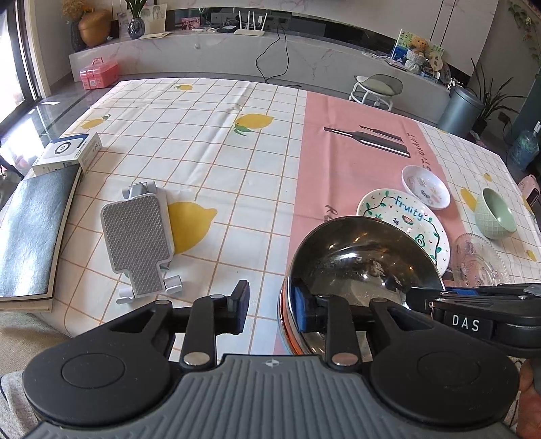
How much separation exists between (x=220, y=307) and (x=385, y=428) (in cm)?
7.9

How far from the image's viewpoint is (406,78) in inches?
53.11

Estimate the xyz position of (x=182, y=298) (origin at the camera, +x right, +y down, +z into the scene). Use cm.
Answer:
(-8.7, 7.1, 22.9)

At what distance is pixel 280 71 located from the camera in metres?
1.494

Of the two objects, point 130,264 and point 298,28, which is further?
point 298,28

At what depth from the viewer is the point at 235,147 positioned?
0.373 m

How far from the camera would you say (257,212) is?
0.301 m

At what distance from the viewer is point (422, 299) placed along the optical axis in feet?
0.494

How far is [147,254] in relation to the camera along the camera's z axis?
217 mm

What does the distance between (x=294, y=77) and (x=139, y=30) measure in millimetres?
1285

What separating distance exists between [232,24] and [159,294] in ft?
6.350

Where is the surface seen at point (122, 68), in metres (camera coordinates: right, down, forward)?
(-1.185, -1.251, 1.452)

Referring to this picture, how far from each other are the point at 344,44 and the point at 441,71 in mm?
798

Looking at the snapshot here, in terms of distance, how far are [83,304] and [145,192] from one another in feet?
0.491

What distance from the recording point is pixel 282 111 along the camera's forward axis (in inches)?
18.01

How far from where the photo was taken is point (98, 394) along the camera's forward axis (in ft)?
0.124

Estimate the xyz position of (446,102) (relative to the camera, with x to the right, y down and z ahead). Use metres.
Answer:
(1.303, -0.918, 1.382)

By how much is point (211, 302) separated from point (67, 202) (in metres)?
0.293

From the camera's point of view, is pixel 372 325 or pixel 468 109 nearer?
pixel 372 325

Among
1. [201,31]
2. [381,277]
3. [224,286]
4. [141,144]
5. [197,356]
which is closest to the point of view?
[197,356]

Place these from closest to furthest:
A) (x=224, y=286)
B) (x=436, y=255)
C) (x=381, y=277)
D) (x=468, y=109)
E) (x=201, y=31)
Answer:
(x=381, y=277) → (x=224, y=286) → (x=436, y=255) → (x=468, y=109) → (x=201, y=31)

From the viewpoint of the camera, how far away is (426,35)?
121.0 centimetres

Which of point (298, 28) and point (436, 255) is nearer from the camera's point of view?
point (436, 255)
